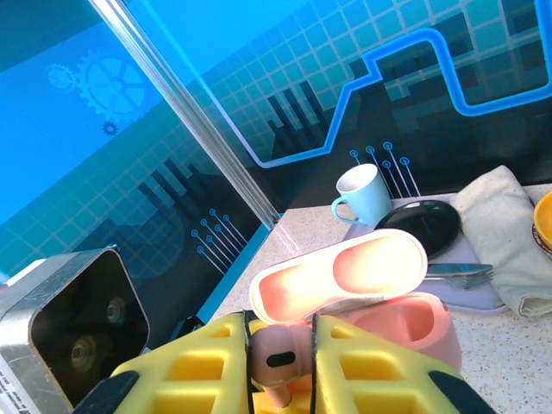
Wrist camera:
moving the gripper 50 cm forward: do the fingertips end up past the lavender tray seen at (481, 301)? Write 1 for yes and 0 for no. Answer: 1
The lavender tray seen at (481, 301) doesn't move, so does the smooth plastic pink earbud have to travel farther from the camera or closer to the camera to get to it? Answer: farther
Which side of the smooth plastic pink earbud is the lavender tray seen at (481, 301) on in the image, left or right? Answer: right
